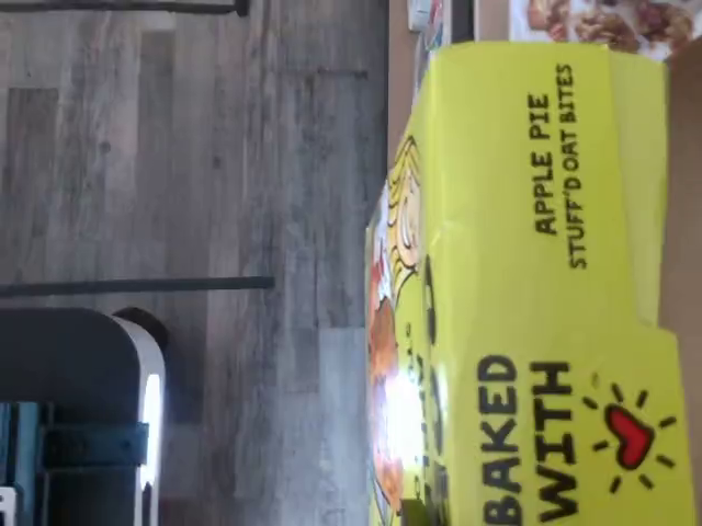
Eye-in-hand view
please estimate depth for the spot at column 137, row 402 -> 664 mm
please estimate depth for the spot at column 245, row 306 -> 1021 mm
please estimate depth for the spot at column 111, row 42 -> 1095 mm
